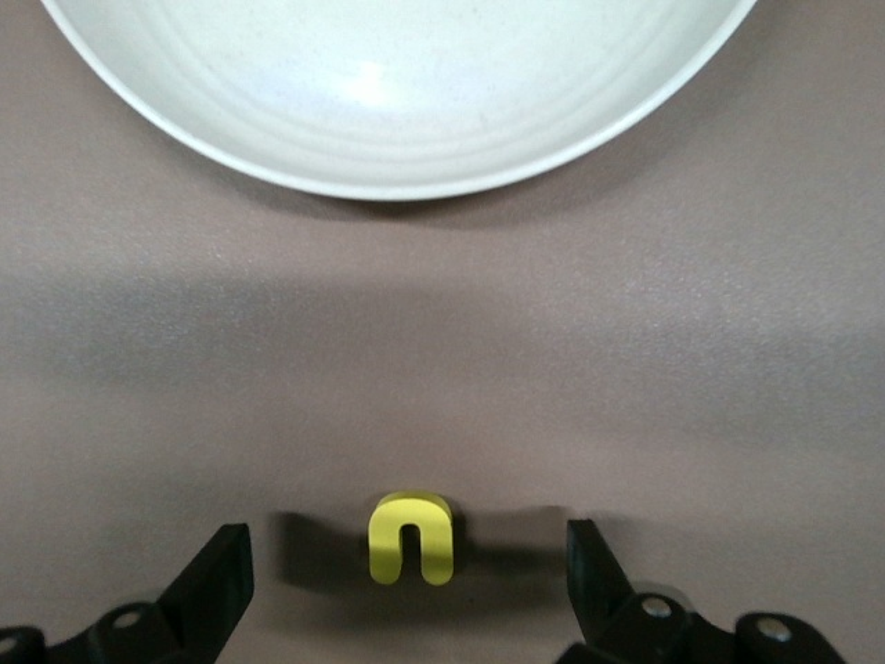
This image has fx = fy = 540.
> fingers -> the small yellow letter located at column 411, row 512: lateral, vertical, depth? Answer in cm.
0.1 cm to the right, then 1.1 cm up, then 1.3 cm back.
